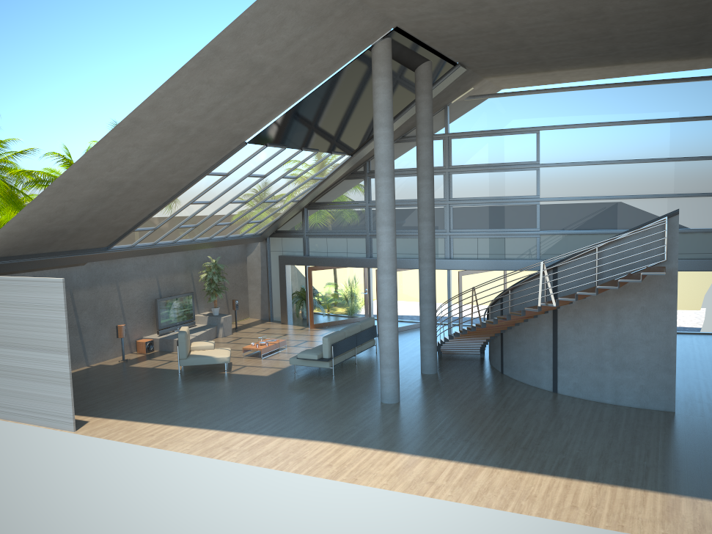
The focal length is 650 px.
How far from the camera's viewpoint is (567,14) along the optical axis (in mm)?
11553

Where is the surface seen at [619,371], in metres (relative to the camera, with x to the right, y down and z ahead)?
(4.89, 1.94, 12.13)

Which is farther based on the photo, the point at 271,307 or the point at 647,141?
the point at 271,307

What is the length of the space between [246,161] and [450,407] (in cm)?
686

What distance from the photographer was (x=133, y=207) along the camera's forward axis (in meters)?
13.9

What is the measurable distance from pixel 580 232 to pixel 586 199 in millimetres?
866

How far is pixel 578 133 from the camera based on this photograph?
664 inches

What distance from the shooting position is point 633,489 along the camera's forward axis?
8.70m

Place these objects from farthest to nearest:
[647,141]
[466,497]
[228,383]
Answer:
1. [647,141]
2. [228,383]
3. [466,497]

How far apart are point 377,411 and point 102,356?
8.46 meters

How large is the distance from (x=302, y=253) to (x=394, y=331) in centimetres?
904

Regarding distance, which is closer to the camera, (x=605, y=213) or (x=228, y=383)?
(x=228, y=383)

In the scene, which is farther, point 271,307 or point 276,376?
point 271,307

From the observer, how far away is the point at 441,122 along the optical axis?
18174 mm

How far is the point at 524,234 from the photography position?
17.5 meters

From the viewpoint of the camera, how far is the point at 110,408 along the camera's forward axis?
12.9 metres

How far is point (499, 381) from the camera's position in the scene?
46.0ft

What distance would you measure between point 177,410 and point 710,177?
537 inches

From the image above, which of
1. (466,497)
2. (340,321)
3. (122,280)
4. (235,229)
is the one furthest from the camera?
(340,321)

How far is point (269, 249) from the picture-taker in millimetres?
22032

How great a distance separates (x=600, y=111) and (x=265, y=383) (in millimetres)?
10764

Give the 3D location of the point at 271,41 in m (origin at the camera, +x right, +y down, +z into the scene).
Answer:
(-1.33, -3.55, 10.23)

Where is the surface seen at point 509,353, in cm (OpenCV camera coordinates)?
(336, 191, 1430)
